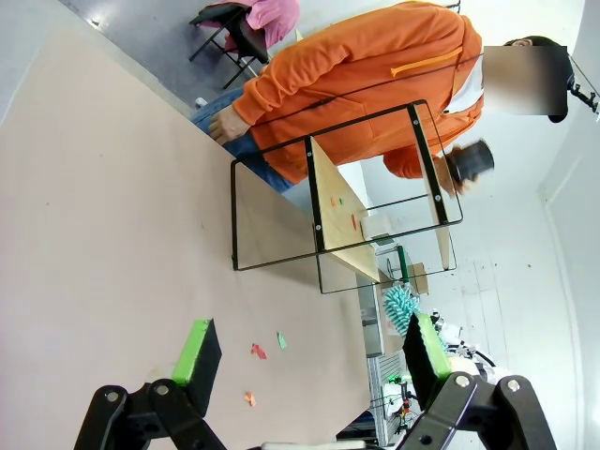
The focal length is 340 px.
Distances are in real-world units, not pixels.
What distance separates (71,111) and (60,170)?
0.080m

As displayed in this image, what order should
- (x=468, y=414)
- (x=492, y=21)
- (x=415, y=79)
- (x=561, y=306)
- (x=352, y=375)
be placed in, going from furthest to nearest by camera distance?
(x=561, y=306), (x=492, y=21), (x=352, y=375), (x=415, y=79), (x=468, y=414)

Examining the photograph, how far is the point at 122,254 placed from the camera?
1.098 ft

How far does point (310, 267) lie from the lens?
0.870 metres

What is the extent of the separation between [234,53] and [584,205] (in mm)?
3690

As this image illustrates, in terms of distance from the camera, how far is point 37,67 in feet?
0.819

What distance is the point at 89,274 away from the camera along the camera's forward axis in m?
0.286

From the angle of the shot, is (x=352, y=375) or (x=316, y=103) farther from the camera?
(x=352, y=375)

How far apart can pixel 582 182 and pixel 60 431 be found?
3.935m

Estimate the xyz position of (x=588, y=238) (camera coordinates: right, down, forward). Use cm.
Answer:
(286.8, -3.7, 260.6)

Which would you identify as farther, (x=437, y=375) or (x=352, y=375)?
(x=352, y=375)

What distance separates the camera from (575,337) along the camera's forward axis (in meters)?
2.824

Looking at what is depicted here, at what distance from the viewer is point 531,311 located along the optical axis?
3.223m

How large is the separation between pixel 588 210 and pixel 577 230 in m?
0.316

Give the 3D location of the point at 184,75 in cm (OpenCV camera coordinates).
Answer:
(-81.8, -111.4, 197.6)

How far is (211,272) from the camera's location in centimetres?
48.4

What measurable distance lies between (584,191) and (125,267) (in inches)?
149.86

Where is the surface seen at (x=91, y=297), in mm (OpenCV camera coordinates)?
(-208, 54, 280)

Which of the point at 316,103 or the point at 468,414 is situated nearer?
the point at 468,414

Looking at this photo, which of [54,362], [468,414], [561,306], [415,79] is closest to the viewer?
[468,414]

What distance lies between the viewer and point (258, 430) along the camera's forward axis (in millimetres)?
471

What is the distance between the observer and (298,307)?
743mm

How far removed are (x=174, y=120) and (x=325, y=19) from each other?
2381mm
